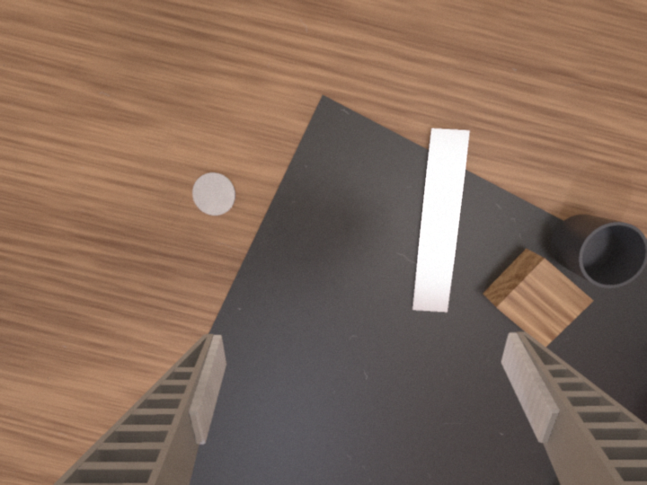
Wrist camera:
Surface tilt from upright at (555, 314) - 90 degrees
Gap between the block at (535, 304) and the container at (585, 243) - 0.5 cm
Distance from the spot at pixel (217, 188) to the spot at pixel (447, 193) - 13.6 cm
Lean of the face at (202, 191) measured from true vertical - 90 degrees
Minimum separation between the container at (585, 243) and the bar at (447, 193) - 5.7 cm
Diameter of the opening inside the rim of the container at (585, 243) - 3.3 cm
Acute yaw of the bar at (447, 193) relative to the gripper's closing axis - 86 degrees
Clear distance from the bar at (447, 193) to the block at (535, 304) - 2.1 cm
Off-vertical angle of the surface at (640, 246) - 1 degree
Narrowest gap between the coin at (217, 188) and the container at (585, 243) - 19.1 cm
